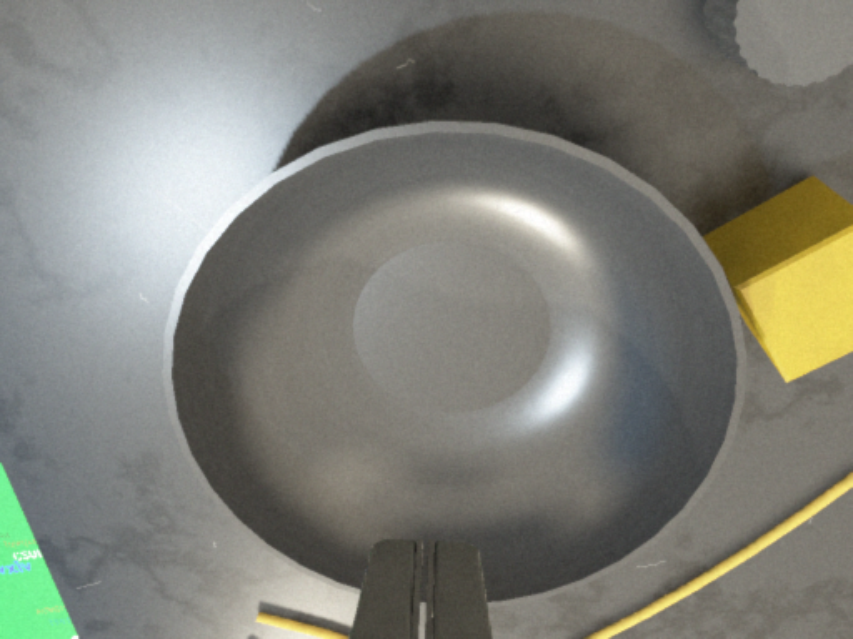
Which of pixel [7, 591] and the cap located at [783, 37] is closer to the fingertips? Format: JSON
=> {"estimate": "cap located at [783, 37]"}
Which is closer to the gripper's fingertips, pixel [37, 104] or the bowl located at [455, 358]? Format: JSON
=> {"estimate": "bowl located at [455, 358]"}
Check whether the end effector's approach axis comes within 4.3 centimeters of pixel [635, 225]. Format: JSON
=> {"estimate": false}
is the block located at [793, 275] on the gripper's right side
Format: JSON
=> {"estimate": true}
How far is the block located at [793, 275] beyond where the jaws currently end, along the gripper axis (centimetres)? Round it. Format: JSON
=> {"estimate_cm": 14}
